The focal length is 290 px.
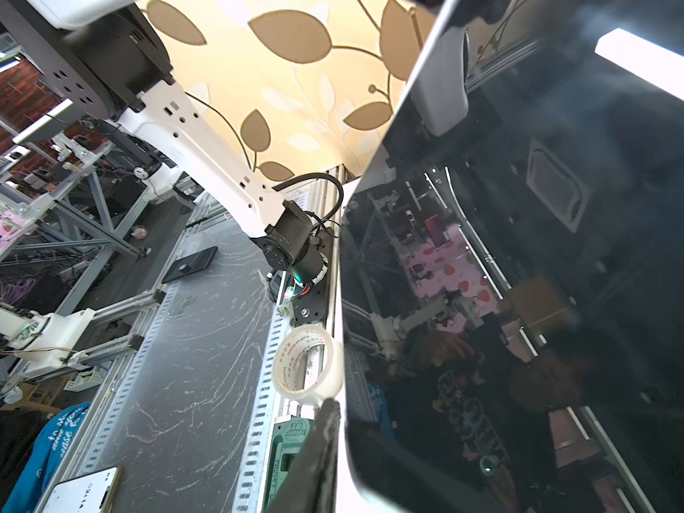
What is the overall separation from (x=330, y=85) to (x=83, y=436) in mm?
814

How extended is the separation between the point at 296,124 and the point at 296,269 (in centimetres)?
35.3

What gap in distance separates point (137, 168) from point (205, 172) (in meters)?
1.06

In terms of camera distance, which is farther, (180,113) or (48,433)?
(48,433)

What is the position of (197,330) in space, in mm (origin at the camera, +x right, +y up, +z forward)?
(-294, -142, 626)

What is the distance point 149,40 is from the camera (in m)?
0.32

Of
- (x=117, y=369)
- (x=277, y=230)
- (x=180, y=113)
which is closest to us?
(x=180, y=113)

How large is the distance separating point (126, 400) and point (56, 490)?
142mm

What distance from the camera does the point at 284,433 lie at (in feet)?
1.25

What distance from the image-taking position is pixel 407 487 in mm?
68

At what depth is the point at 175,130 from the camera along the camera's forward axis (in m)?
0.34

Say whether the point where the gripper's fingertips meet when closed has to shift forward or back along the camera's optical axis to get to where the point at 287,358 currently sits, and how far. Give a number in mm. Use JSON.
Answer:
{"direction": "forward", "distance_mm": 332}

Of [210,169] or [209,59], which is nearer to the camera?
[210,169]

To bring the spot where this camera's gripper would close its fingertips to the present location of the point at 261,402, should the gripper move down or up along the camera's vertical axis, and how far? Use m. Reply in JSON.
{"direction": "down", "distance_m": 0.156}

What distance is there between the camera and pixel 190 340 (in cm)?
61.9

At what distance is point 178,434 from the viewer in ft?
1.62

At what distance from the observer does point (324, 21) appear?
524 mm

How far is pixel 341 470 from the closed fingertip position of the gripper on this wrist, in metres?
0.27

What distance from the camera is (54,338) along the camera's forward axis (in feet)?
2.59

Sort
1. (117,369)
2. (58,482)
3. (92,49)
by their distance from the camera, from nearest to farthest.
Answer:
(92,49) → (58,482) → (117,369)

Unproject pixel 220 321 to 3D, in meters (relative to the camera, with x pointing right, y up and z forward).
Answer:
(-0.240, -0.121, 0.606)

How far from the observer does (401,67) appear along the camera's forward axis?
1.862 feet

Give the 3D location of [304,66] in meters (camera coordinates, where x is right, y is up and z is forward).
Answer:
(-0.073, 0.360, 0.580)

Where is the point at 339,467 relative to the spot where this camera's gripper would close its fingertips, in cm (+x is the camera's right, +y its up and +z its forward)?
(-0.9, -15.9, 21.4)

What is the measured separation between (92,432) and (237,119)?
65.7cm

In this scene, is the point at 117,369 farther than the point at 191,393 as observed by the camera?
Yes

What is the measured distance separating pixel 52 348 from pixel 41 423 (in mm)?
218
